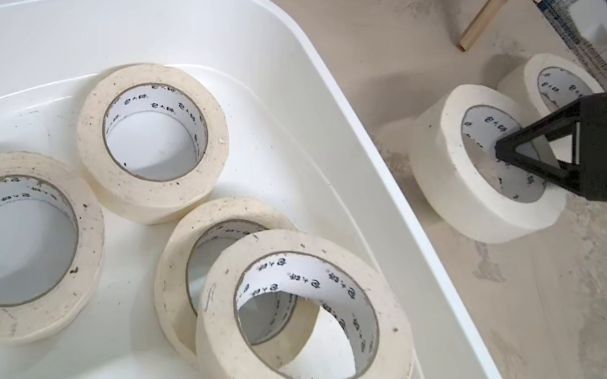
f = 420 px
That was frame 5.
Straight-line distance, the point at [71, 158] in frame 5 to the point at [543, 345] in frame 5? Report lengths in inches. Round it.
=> 17 inches
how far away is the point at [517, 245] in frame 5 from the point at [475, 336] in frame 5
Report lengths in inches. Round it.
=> 8 inches
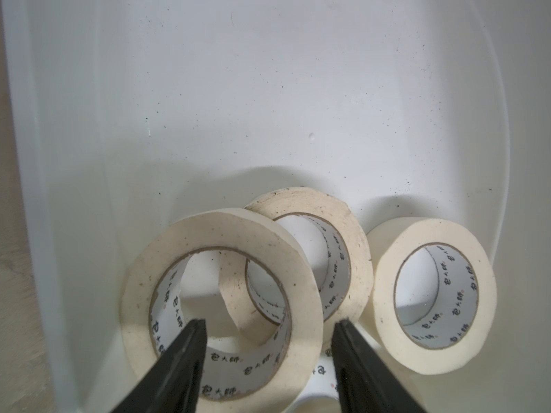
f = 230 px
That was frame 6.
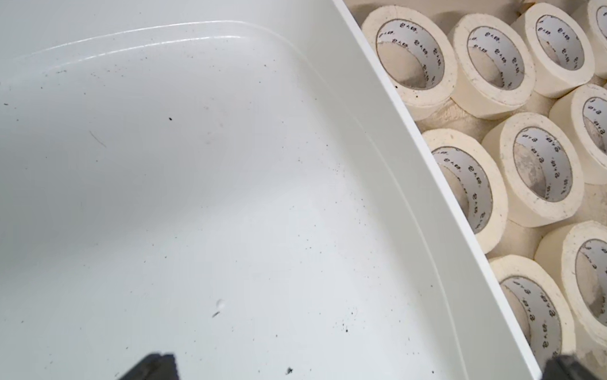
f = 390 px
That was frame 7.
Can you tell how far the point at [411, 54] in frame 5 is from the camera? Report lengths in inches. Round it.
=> 20 inches
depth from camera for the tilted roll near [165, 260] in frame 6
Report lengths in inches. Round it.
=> 5 inches
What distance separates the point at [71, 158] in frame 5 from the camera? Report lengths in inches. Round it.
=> 12 inches
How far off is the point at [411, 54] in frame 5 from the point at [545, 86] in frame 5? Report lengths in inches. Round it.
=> 6 inches
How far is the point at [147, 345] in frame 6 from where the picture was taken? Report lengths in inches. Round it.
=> 5 inches
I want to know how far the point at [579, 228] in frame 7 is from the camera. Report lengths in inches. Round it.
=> 14 inches
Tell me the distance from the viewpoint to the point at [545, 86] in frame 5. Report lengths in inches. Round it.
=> 21 inches
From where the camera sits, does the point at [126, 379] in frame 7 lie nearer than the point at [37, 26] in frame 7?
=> Yes
